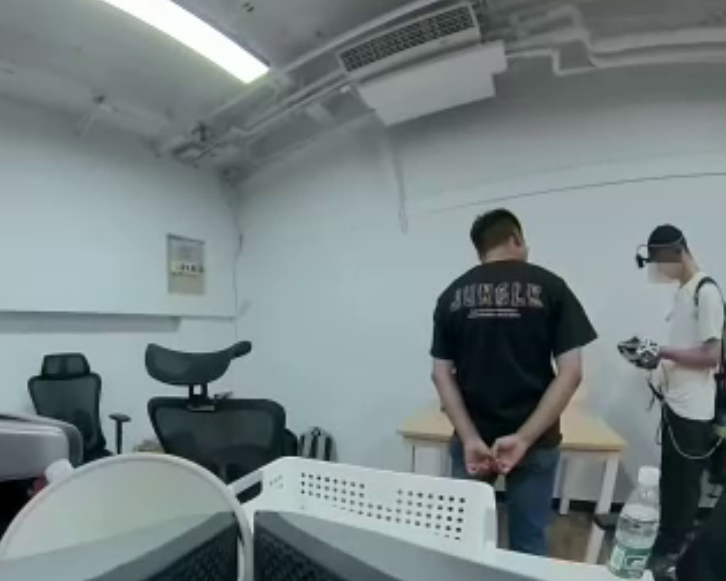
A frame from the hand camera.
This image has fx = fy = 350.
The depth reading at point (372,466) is 2.83 m.
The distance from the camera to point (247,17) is 2.12 m.
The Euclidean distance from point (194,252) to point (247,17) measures 2.06 m.
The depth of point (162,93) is 2.43 m.
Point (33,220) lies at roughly 1.76 m from the camera.
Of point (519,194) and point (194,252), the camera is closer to point (519,194).
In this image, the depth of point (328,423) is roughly 3.02 m.
